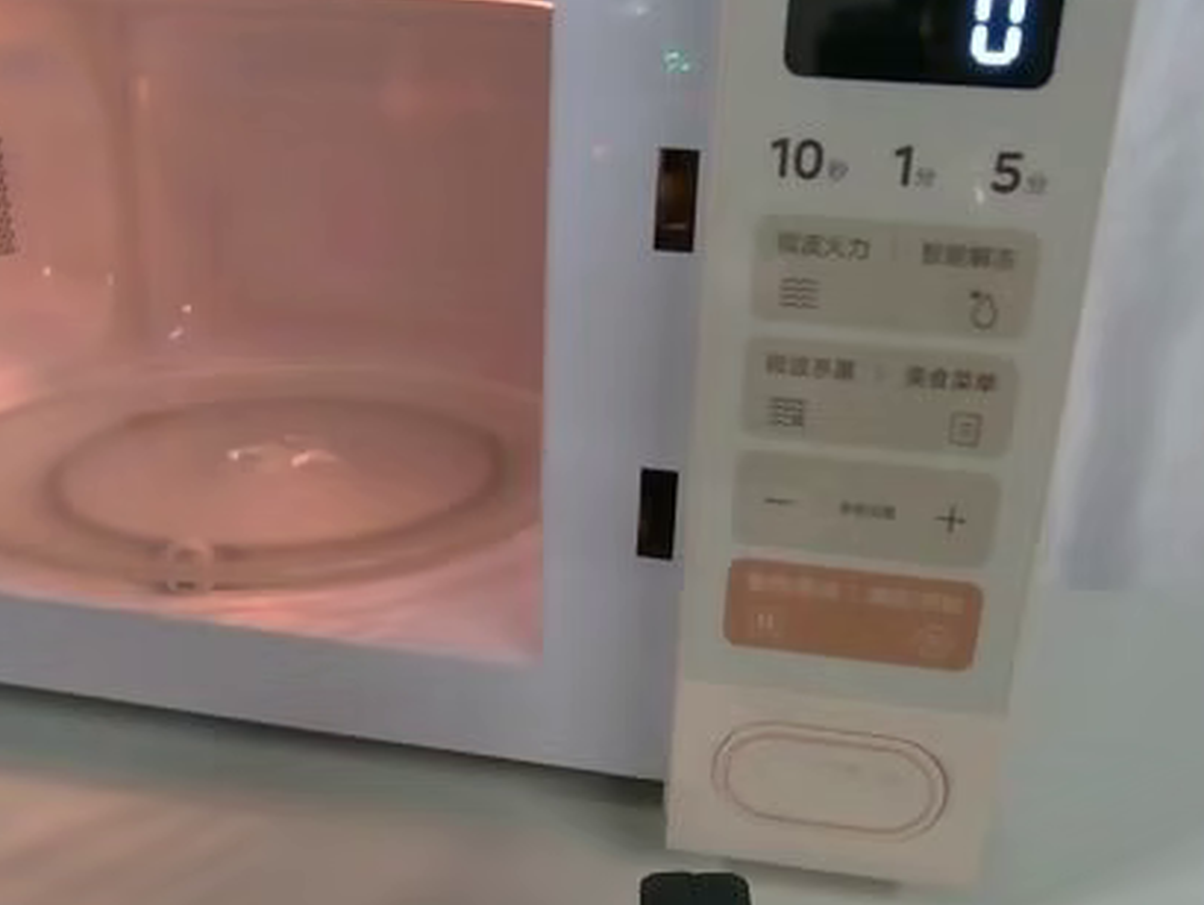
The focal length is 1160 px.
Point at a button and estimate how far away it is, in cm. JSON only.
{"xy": [823, 777], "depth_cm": 28.5}
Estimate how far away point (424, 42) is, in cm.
51.6
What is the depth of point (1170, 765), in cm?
37.4
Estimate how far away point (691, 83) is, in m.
0.245
